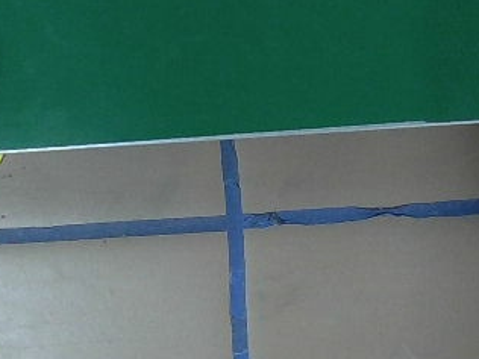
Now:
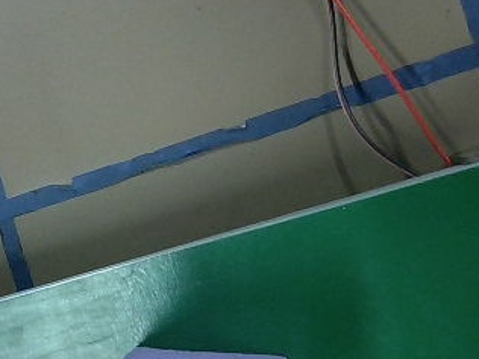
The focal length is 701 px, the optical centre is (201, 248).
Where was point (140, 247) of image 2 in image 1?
out of view
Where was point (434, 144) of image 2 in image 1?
out of view
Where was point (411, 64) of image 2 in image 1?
out of view
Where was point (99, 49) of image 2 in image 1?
out of view
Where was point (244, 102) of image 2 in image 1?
out of view
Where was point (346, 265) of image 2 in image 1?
out of view
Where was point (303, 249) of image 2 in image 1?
out of view
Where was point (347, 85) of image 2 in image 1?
out of view
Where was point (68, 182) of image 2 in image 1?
out of view
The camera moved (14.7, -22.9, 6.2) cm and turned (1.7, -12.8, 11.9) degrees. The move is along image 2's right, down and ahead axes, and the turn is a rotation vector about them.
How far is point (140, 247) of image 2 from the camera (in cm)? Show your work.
Same point in image 1: out of view, so can't triangulate
Depth by eye ≈ 34.0 cm
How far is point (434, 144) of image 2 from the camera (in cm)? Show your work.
Same point in image 1: out of view, so can't triangulate
Depth by eye ≈ 30.0 cm
